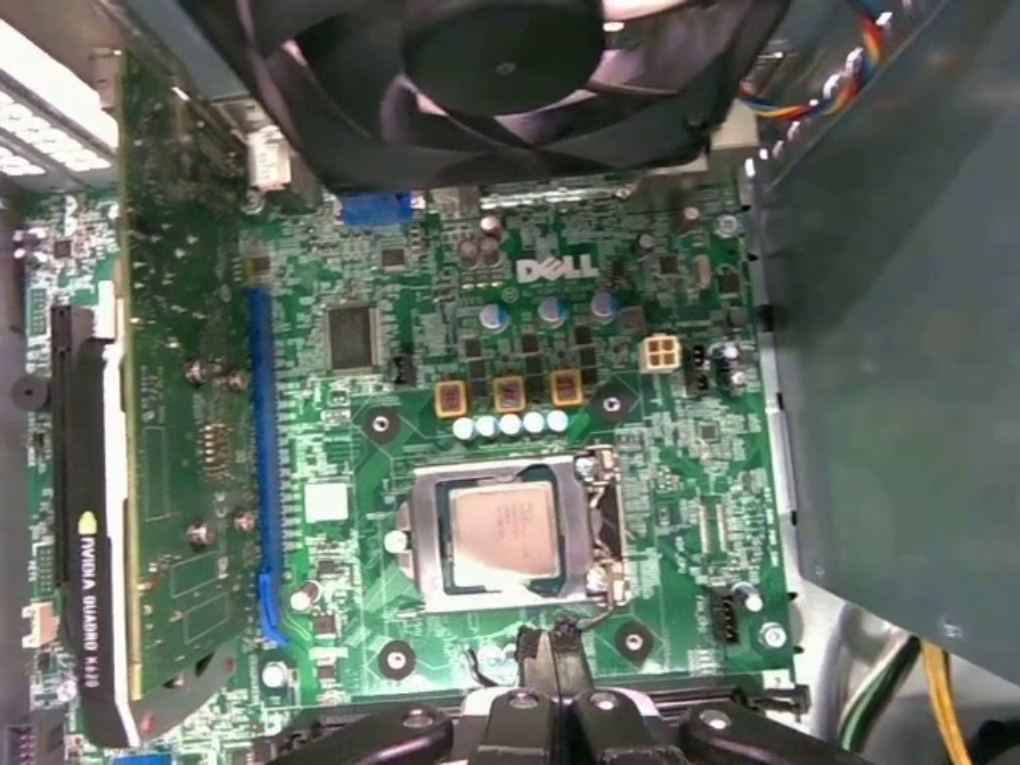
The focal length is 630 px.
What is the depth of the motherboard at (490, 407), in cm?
20.7
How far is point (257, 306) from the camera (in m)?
0.200
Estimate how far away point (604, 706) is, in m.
0.108
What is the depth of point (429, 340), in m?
0.208
